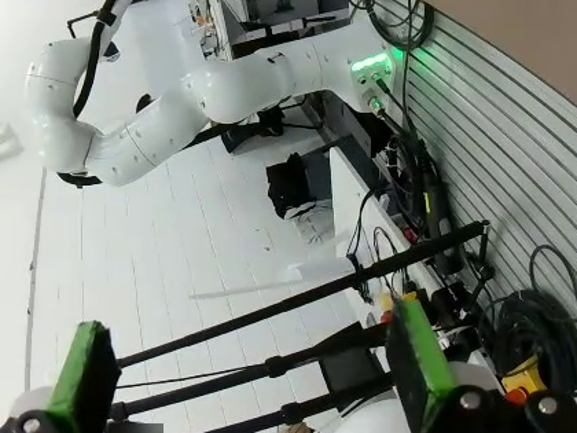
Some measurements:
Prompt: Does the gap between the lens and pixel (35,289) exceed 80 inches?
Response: Yes

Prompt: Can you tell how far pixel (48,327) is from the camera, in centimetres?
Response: It's roughly 338.8 centimetres from the lens.

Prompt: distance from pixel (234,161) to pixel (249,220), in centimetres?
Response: Roughly 80.2 centimetres in a straight line.

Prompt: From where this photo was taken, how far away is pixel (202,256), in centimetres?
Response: Estimated at 380.0 centimetres.

